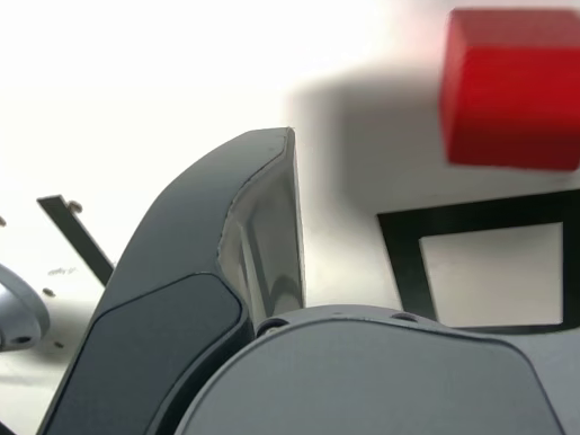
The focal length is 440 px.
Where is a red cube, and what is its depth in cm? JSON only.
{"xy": [524, 88], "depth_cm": 12.3}
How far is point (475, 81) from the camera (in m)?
0.12
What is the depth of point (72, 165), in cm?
23.5
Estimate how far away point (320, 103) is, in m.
0.18
